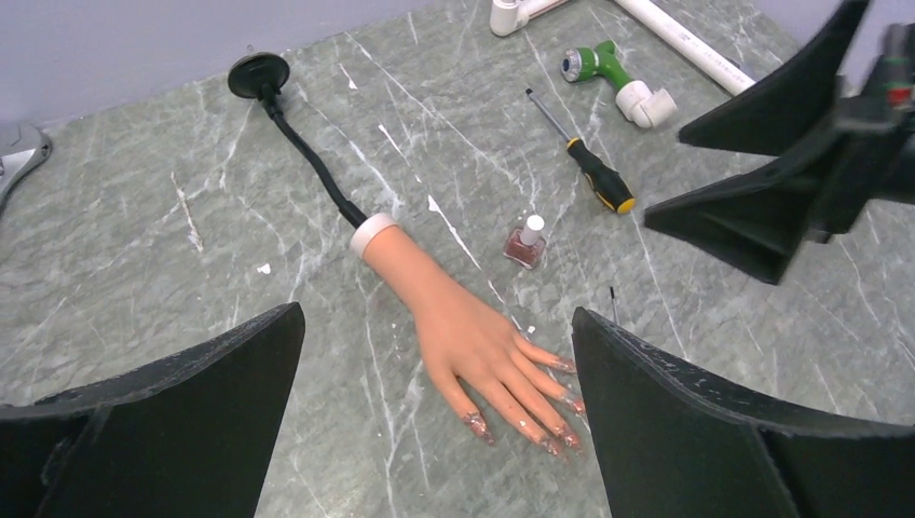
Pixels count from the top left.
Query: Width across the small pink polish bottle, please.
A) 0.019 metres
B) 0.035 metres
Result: B)
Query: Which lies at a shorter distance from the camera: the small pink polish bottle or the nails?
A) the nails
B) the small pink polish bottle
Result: A)
